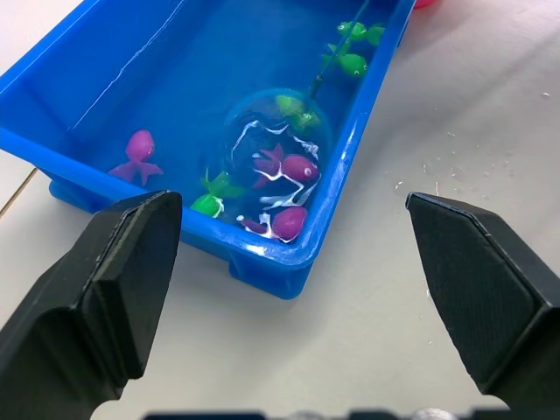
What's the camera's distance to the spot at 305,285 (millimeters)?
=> 200
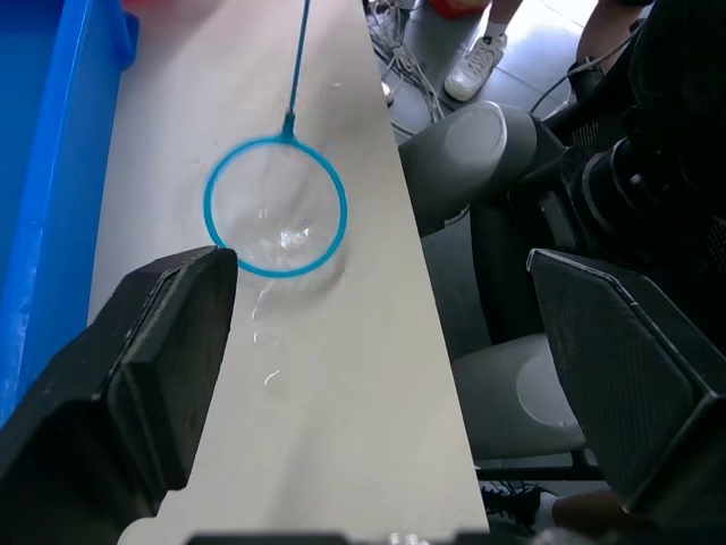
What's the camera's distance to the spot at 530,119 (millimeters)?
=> 438
